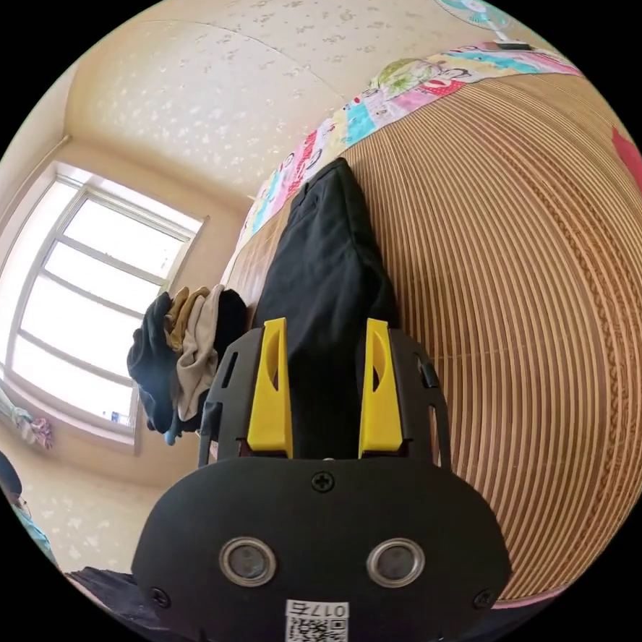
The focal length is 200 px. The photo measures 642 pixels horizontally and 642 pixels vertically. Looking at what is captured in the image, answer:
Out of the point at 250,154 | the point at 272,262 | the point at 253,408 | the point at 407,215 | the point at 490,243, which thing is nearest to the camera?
the point at 253,408

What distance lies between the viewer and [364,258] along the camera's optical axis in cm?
21.3

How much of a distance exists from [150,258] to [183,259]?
371 mm

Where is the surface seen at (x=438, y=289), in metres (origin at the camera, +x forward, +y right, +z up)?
(0.189, 0.122, 0.033)

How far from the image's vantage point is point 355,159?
43.1 cm

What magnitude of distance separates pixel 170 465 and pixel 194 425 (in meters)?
1.112

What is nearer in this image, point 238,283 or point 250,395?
point 250,395

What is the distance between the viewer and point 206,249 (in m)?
1.518

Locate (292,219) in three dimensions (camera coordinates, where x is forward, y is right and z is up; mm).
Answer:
(479, -73, 260)

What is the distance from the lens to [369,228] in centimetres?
27.8

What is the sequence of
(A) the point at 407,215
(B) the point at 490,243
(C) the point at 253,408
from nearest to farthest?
(C) the point at 253,408 → (B) the point at 490,243 → (A) the point at 407,215

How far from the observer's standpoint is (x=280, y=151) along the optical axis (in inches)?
45.32

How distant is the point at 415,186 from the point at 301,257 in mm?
232

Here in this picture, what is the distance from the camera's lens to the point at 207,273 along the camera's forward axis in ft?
4.938

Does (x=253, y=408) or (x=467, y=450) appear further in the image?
(x=467, y=450)

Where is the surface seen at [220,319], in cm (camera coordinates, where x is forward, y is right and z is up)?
(50.7, -27.2, 0.6)

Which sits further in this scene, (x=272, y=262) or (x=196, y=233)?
(x=196, y=233)

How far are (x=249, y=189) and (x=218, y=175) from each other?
303 mm

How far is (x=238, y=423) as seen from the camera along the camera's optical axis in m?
0.064

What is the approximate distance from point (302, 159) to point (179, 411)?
3.954 feet

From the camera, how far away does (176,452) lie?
108.6 centimetres

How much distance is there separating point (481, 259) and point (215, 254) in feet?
6.017

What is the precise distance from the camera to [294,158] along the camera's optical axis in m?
1.029
